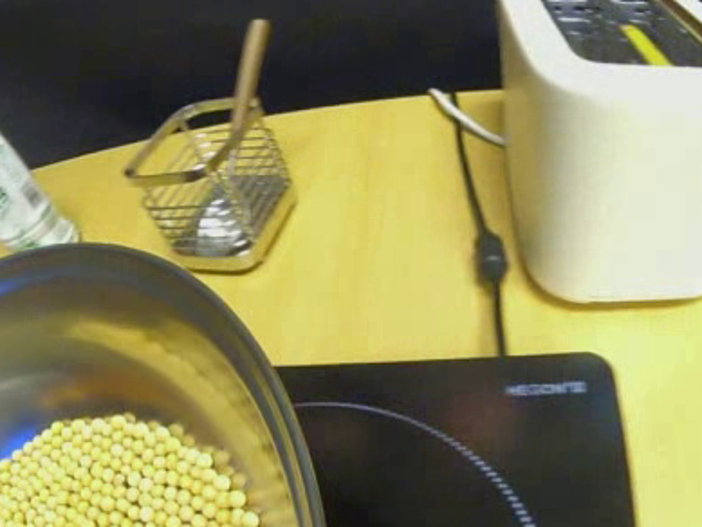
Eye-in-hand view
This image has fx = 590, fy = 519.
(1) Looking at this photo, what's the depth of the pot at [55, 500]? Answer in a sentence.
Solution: The estimated depth of the pot at [55, 500] from the camera is 20.5 centimeters.
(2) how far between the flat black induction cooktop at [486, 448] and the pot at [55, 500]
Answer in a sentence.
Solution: The flat black induction cooktop at [486, 448] and the pot at [55, 500] sit about 18.7 centimeters from each other.
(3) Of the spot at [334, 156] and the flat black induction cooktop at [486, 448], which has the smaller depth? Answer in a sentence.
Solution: Comparing the spot at [334, 156] with the flat black induction cooktop at [486, 448], the nearer to the camera is the flat black induction cooktop at [486, 448].
